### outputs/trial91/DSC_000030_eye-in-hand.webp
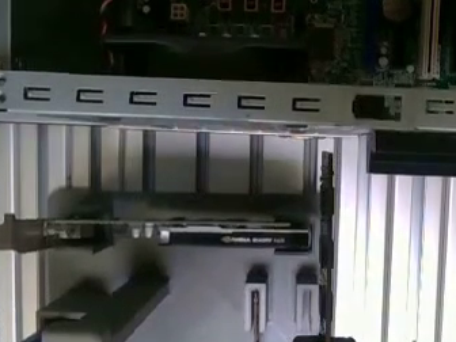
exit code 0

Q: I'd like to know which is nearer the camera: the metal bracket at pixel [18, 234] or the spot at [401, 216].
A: Closer: the metal bracket at pixel [18, 234]
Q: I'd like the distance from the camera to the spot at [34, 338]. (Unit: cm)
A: About 33.7 centimetres.
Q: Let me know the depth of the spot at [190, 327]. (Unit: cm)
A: Close to 39.5 centimetres.
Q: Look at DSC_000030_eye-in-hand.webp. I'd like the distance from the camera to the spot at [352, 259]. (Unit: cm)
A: About 38.2 centimetres.
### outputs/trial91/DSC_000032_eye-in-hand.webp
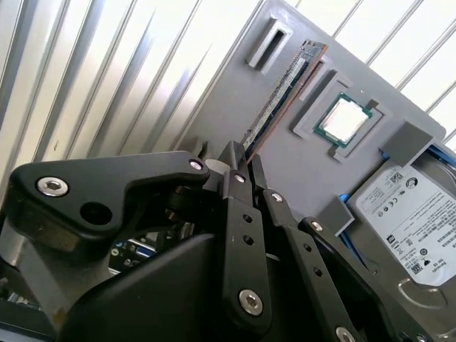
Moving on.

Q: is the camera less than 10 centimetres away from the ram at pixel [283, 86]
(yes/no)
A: no
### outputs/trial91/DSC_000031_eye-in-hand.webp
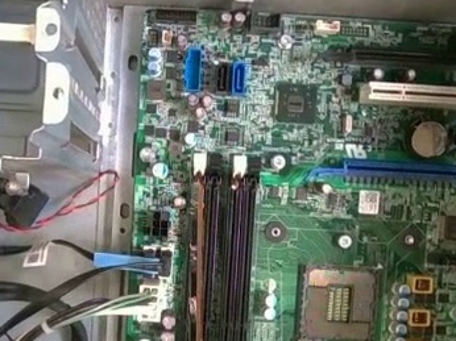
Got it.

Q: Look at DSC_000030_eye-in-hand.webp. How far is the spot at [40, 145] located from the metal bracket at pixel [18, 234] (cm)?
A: Around 12.6 centimetres.
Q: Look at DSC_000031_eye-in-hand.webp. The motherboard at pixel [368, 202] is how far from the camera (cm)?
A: It's about 30.0 centimetres away.
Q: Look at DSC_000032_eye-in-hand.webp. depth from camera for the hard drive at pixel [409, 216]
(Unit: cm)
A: It's roughly 22.7 centimetres from the lens.
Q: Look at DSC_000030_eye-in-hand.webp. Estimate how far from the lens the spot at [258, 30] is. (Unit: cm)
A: Close to 37.2 centimetres.
